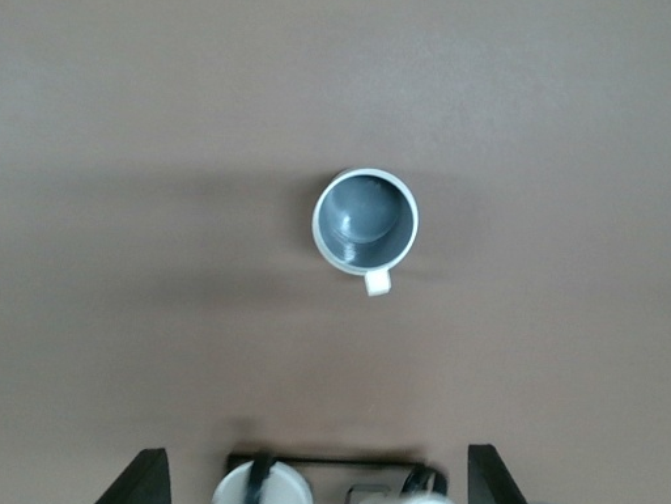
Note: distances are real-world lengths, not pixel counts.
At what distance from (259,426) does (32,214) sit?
1.034 feet

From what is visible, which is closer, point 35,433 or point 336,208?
point 336,208

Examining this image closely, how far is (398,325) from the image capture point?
1.691 feet

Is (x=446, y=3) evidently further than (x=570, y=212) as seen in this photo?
No

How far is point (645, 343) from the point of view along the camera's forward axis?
0.509 meters

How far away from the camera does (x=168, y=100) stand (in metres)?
0.473

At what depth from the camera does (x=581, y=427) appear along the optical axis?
53.4 cm

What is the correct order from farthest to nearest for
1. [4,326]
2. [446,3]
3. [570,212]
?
1. [4,326]
2. [570,212]
3. [446,3]

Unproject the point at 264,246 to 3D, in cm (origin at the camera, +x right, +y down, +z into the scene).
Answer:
(-6.9, -0.5, 50.2)

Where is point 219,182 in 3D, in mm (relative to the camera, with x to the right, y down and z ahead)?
(-111, -66, 489)

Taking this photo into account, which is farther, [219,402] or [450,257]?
[219,402]

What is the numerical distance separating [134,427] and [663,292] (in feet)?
1.892

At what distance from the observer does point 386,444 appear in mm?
548

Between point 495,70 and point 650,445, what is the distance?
1.435 feet

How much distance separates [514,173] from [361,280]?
0.179 metres

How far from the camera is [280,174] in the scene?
48.5 centimetres

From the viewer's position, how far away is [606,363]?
51.6 cm

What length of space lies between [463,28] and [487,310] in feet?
0.876

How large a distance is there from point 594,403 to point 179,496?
47.5 cm

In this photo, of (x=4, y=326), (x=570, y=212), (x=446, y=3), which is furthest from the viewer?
(x=4, y=326)

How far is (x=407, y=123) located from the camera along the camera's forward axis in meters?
0.469

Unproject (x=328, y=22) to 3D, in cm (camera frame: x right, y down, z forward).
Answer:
(-0.5, -20.1, 45.1)

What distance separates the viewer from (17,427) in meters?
0.561
